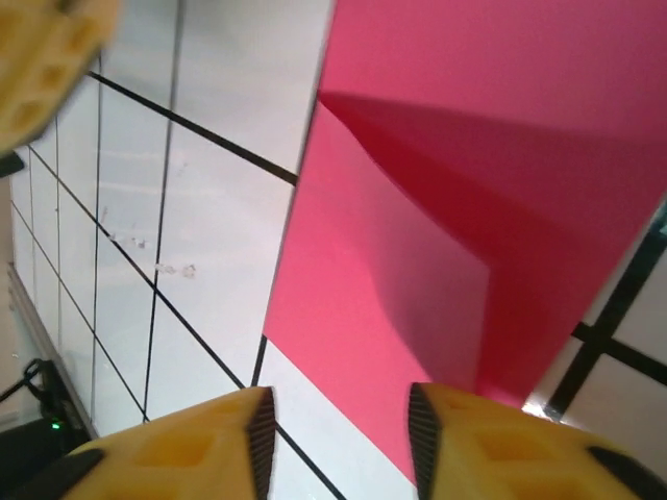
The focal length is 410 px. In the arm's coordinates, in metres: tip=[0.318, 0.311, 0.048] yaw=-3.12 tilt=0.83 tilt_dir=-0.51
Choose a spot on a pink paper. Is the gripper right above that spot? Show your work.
Pink paper: at (438, 208)
Where the gripper would land: (423, 365)
Error right in the image ≈ 0.006 m
Error up in the image ≈ 0.045 m
Image right, in the arm's axes = (cos(yaw), sin(yaw)) = (cos(-3.12), sin(-3.12)) = (-1.000, -0.022)
Image up, in the arm's axes = (-sin(yaw), cos(yaw)) = (0.022, -1.000)
Move = error right * image right + error up * image up = 0.006 * (-1.000, -0.022) + 0.045 * (0.022, -1.000) = (-0.005, -0.045) m
Goal = tip + move = (0.318, 0.311) + (-0.005, -0.045) = (0.313, 0.266) m
Distance to move = sqrt((-0.005)^2 + (-0.045)^2) = 0.045 m
Lined up (within 0.02 m)? 0.045 >= 0.02, so no
